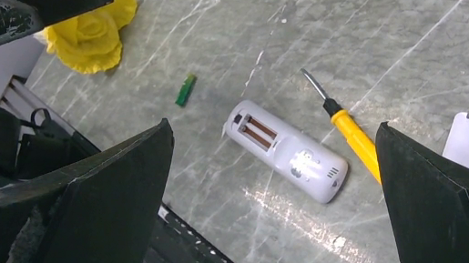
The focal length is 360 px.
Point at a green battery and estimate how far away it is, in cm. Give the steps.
Pixel: (186, 89)
Opposite edges: (179, 104), (193, 75)
Span in the image = √((193 - 179)² + (104 - 75)²) = 32 px
Physical span ≈ 4.1 cm
Depth = focal length × physical span / span in the image = 360 × 4.1 / 32 = 46.1 cm
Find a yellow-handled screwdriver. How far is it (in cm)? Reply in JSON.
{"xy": [364, 148], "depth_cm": 31.0}
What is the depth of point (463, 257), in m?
0.08
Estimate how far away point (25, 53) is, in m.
0.70
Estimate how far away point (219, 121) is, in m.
0.42
